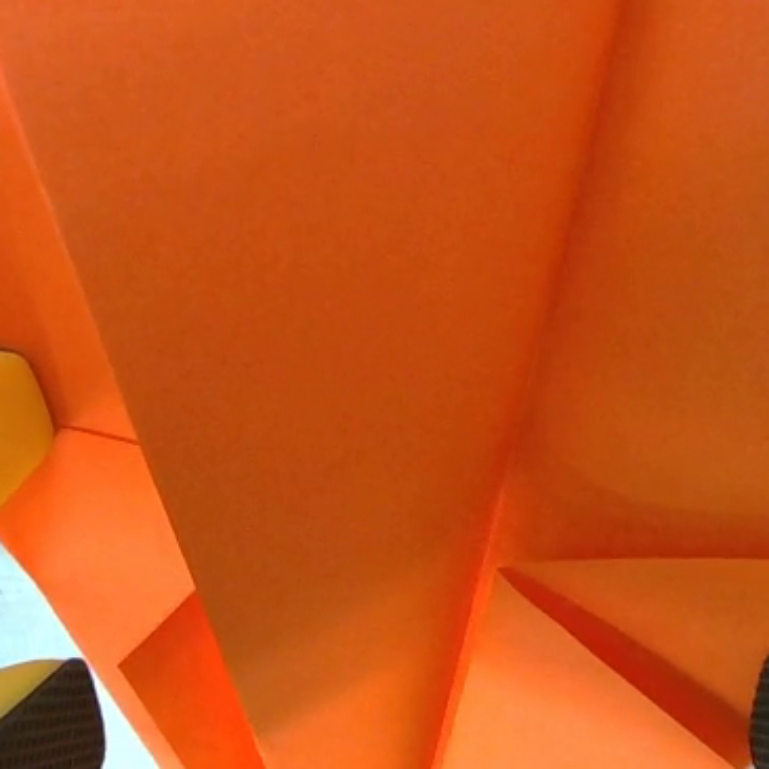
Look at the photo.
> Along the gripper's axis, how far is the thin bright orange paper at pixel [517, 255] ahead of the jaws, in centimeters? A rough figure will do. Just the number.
2
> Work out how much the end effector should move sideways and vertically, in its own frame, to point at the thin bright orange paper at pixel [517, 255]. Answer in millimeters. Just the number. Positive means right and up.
(10, 45)
